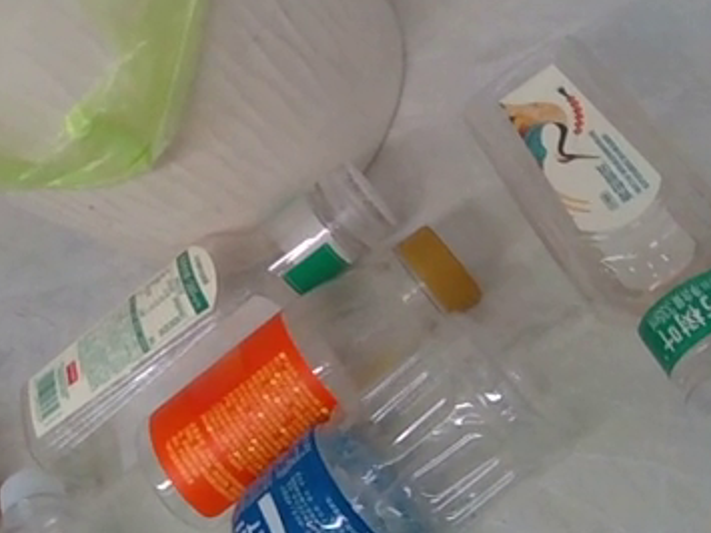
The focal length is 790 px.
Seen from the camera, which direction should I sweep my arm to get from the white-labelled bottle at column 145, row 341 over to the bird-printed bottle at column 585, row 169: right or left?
right
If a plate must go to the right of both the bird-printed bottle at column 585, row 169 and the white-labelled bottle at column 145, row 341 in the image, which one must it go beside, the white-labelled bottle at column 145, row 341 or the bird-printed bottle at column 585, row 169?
the bird-printed bottle
